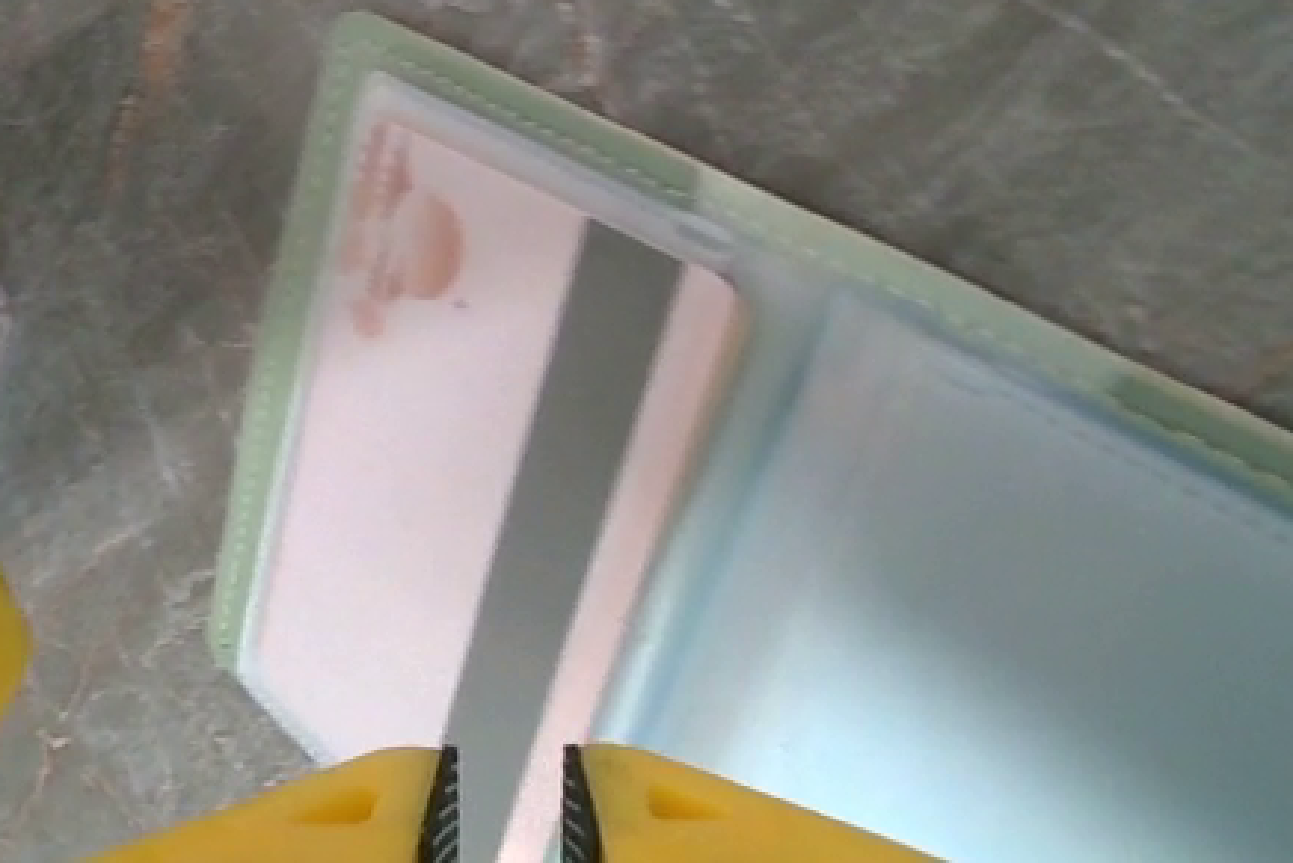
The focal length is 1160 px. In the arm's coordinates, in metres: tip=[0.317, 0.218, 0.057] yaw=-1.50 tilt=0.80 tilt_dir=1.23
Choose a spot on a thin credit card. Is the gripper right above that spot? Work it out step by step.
Thin credit card: at (517, 363)
Where the gripper would land: (767, 654)
Gap right in the image ~ -0.035 m
Gap up in the image ~ 0.028 m
Image right, in the arm's axes = (cos(yaw), sin(yaw)) = (cos(-1.50), sin(-1.50)) = (0.071, -0.997)
Image up, in the arm's axes = (-sin(yaw), cos(yaw)) = (0.997, 0.071)
Move = gap right * image right + gap up * image up = -0.035 * (0.071, -0.997) + 0.028 * (0.997, 0.071) = (0.025, 0.037) m
New position = tip + move = (0.317, 0.218) + (0.025, 0.037) = (0.342, 0.255) m
Length of the move = sqrt(0.025**2 + 0.037**2) = 0.045 m
Lined up (within 0.02 m)? 0.045 >= 0.02, so no
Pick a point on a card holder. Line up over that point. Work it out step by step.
Card holder: at (986, 594)
Where the gripper would land: (767, 654)
Gap right in the image ~ 0.021 m
Gap up in the image ~ 0.012 m
Image right, in the arm's axes = (cos(yaw), sin(yaw)) = (cos(-1.50), sin(-1.50)) = (0.071, -0.997)
Image up, in the arm's axes = (-sin(yaw), cos(yaw)) = (0.997, 0.071)
Move = gap right * image right + gap up * image up = 0.021 * (0.071, -0.997) + 0.012 * (0.997, 0.071) = (0.013, -0.020) m
New position = tip + move = (0.317, 0.218) + (0.013, -0.020) = (0.330, 0.198) m
Length of the move = sqrt(0.013**2 + (-0.020)**2) = 0.024 m
Lined up before the move (within 0.02 m)? 0.024 >= 0.02, so no
